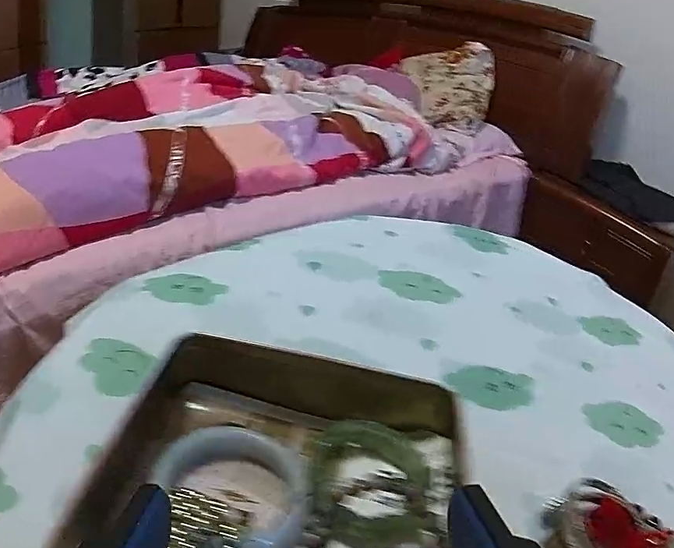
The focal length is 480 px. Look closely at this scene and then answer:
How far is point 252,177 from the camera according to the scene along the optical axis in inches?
36.60

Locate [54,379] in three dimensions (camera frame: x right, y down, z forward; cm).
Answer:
(-16.8, 5.7, 24.5)

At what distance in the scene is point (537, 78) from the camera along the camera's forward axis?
1510 mm

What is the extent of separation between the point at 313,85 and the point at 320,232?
1196 mm

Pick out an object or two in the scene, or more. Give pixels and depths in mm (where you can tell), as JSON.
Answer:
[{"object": "jade-like bangle", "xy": [233, 484]}, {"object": "rectangular tin", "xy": [303, 367], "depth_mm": 242}, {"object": "mottled green bangle", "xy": [381, 492]}]

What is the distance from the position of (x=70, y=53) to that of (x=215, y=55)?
73.09 inches

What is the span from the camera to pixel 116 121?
0.942 m

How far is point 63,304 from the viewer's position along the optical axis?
0.641m

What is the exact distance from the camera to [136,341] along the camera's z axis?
0.950 feet

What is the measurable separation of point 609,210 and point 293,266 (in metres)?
1.310

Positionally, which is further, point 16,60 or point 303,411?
point 16,60

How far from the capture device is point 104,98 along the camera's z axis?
967mm

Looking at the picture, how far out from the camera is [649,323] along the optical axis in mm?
411

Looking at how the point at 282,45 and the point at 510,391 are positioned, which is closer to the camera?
the point at 510,391

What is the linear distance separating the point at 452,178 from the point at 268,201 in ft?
1.947

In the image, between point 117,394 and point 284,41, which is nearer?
point 117,394

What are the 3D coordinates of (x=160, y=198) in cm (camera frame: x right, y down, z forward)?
(-30.3, -14.0, 79.4)

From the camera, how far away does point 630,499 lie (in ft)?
0.758
